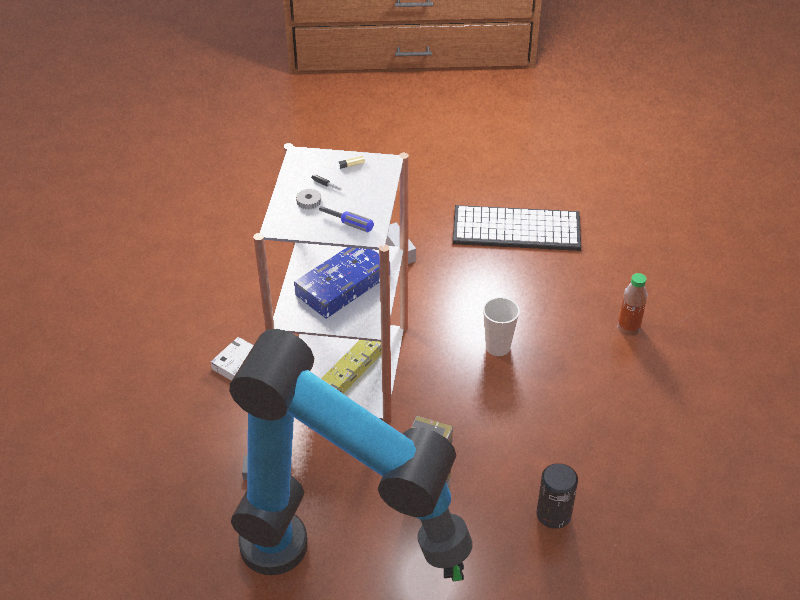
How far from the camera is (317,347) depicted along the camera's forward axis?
2.43 m

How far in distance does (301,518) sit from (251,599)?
0.615ft

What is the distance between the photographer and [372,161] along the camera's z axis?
2122 mm

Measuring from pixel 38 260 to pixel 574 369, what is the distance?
1258mm

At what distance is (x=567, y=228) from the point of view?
267.8cm

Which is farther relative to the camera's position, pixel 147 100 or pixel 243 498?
pixel 147 100

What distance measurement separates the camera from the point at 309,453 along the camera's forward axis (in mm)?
2237

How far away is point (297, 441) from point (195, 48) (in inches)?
57.83

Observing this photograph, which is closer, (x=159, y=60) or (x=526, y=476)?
(x=526, y=476)

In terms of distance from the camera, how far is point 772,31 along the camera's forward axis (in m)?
3.31

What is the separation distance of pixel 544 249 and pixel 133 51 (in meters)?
1.39

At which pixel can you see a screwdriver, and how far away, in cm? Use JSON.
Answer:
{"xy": [351, 219], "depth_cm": 197.5}

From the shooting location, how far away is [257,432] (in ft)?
5.83

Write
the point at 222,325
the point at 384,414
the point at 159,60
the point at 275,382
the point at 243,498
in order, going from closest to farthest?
the point at 275,382, the point at 243,498, the point at 384,414, the point at 222,325, the point at 159,60

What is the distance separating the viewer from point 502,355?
7.928ft

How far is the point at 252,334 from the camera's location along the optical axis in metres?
2.46

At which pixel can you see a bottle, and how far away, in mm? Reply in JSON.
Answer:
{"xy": [633, 306], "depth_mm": 2394}

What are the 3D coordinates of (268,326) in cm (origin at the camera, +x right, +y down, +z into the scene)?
(-24.8, 5.0, 212.6)

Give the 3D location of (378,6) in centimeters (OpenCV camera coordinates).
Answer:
(-5.7, -78.1, 300.7)
